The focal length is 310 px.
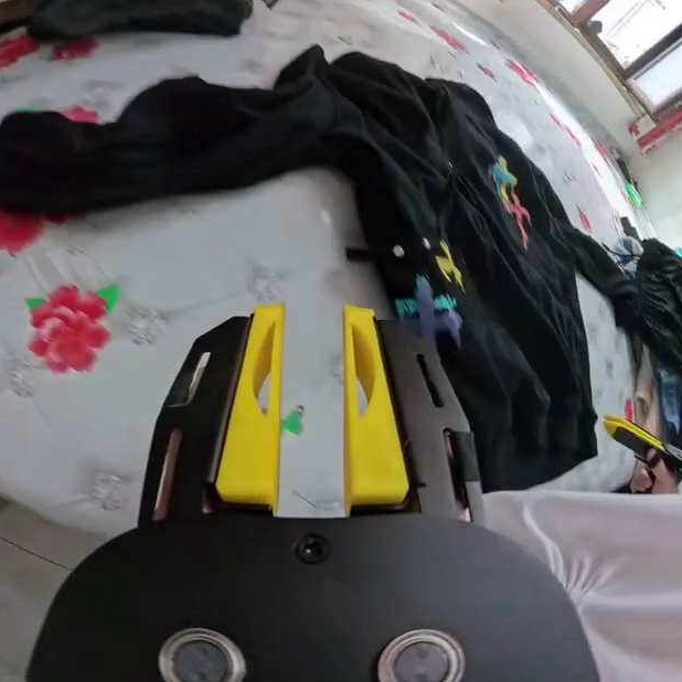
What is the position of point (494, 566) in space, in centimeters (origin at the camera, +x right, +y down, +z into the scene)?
(3.0, 4.4, 4.8)

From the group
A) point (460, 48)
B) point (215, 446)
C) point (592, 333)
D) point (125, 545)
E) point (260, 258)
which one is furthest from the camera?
point (460, 48)

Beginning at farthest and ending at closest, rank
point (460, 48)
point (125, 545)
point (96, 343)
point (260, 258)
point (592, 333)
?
point (460, 48) → point (592, 333) → point (260, 258) → point (96, 343) → point (125, 545)

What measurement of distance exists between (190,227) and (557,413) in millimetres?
576

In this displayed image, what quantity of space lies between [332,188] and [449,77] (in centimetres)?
63.4

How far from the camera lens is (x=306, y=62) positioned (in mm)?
333

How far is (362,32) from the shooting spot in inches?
20.73

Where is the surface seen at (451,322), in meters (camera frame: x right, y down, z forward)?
(0.112, -0.017, 0.303)

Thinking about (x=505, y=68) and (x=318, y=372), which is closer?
(x=318, y=372)

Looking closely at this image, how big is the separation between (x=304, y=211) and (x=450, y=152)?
11.83 inches

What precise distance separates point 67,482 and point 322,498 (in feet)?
0.757

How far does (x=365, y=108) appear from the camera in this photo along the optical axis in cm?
37.4

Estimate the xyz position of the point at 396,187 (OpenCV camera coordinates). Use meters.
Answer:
(0.067, -0.178, 0.332)

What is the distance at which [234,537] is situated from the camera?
5.0 centimetres

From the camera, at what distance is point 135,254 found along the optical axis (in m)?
0.249

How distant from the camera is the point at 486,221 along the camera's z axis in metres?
0.440

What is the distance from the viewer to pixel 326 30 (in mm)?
470

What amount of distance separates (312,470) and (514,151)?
0.696 m

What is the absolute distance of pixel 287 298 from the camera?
0.305 m

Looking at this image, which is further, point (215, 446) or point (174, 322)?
point (174, 322)

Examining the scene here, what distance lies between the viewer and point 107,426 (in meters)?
0.209

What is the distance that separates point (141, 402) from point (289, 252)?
20.7 centimetres

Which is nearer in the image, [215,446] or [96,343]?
[215,446]
